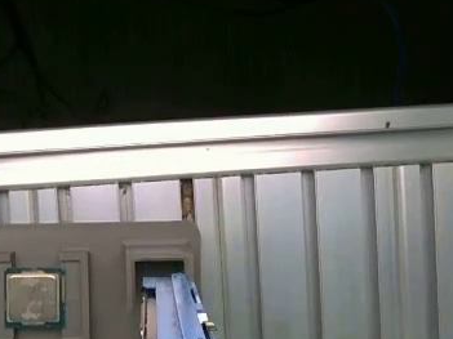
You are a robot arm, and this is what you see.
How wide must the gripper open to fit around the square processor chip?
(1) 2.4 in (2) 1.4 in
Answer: (2)
